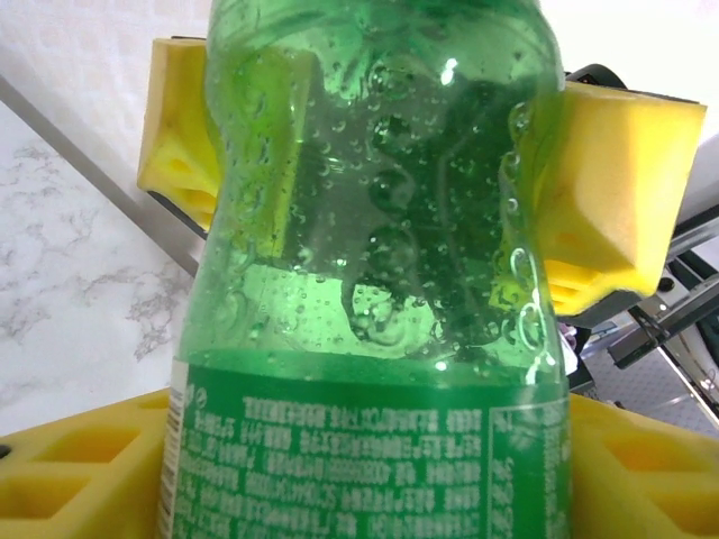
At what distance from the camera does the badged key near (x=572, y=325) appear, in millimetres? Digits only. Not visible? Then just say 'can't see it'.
can't see it
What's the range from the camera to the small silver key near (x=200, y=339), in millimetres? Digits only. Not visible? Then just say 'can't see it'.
can't see it
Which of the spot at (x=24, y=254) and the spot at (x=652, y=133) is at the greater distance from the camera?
spot at (x=24, y=254)
